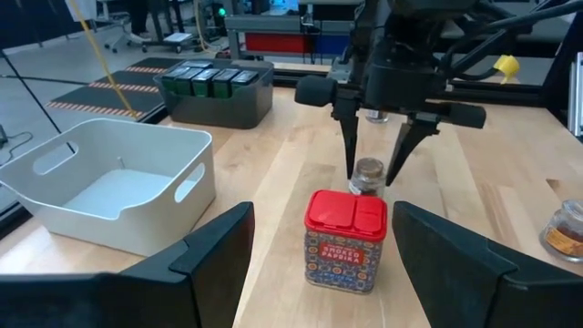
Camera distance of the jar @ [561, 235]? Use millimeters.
About 286 millimeters
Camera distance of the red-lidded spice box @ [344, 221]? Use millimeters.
About 233 millimeters
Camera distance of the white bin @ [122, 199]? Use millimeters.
About 379 millimeters
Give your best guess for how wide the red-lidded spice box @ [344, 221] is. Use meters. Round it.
About 0.06 meters
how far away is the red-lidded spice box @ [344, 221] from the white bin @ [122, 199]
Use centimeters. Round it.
About 30 centimeters
